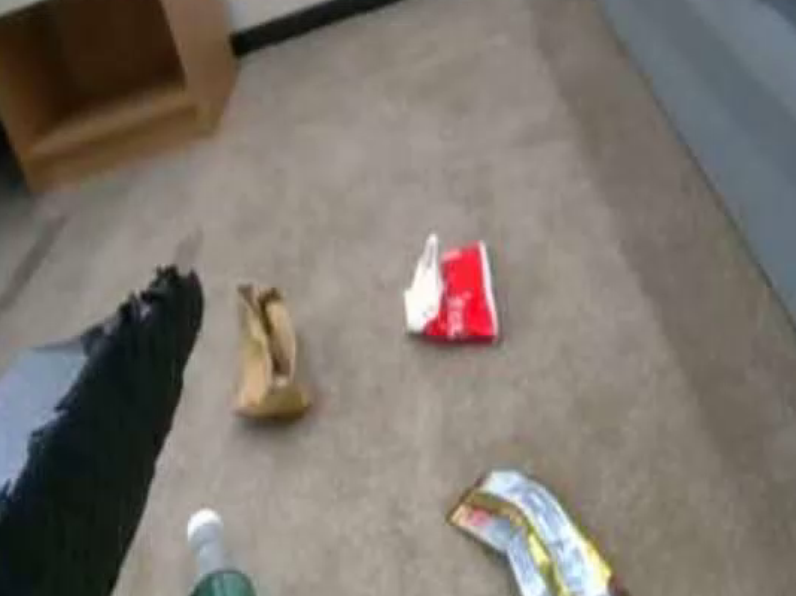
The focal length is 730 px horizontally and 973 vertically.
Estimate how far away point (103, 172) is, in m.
1.52
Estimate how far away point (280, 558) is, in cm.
67.7
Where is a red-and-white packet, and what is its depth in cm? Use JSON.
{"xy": [450, 304], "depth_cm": 83.9}
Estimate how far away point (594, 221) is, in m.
0.92
